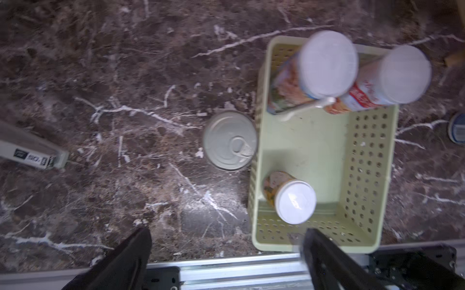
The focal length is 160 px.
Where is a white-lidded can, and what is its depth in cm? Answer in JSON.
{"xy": [393, 81], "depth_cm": 20.1}
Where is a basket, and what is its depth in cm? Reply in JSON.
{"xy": [335, 150], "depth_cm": 33.1}
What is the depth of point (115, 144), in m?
0.298
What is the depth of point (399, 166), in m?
0.350
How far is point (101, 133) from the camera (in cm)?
29.4
